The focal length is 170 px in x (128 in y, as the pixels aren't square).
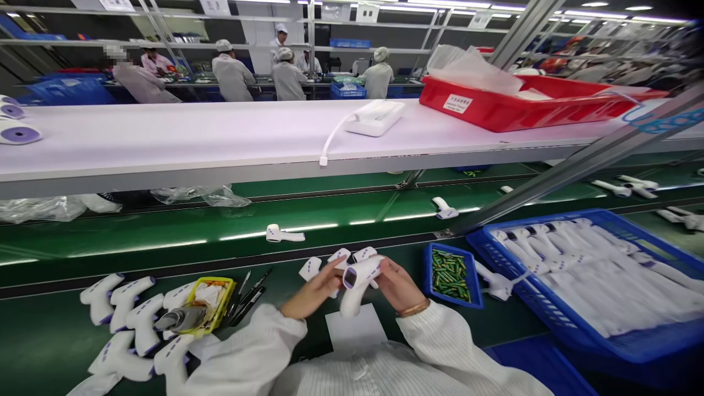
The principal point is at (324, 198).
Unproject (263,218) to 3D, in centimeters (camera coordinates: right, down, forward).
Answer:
(-44.4, 19.7, 125.4)

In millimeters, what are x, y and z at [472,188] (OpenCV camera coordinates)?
(1038, -95, 1204)

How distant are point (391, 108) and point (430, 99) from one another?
0.176 meters

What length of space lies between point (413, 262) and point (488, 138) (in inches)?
22.91

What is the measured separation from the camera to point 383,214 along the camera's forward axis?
121.2cm

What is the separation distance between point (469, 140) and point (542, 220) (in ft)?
2.738

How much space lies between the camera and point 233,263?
22.66 inches

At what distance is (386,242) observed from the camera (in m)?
0.658

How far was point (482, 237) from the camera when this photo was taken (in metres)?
0.613

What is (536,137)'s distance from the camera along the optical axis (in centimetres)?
29.4

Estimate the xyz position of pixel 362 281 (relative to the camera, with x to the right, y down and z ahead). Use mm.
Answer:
(62, 184, 286)

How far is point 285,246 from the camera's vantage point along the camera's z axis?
25.00 inches

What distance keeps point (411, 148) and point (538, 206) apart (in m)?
2.143

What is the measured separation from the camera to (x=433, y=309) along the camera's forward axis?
0.262 m

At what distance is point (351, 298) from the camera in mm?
296

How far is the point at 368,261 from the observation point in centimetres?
30.2

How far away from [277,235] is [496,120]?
2.240 feet
